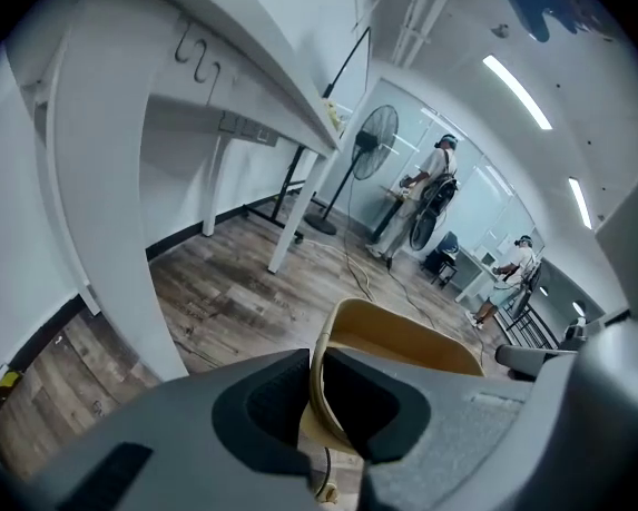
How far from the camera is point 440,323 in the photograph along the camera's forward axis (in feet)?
4.92

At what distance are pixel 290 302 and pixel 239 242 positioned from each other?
563 mm

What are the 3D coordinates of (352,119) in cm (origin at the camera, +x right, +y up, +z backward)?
(58.7, 241.8, -251.0)

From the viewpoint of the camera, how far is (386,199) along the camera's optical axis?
2.99 meters

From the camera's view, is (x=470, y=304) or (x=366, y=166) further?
(x=470, y=304)

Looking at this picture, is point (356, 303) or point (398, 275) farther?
point (398, 275)

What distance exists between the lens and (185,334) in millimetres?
503

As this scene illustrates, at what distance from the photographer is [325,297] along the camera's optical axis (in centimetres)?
105.1

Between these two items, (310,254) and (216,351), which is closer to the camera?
(216,351)

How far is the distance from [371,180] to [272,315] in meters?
2.97

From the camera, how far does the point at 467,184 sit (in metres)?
2.48

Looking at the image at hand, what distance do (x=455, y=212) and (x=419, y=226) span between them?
1.97 m

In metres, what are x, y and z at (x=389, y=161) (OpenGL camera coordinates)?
(1.256, 1.696, -2.700)

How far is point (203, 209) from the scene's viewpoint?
0.90m

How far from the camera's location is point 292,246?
1.36 meters

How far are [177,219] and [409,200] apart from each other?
206.6 cm

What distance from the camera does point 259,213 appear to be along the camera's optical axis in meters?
1.37

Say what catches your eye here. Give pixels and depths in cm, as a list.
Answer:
- tub [408,338]: 14.7 cm
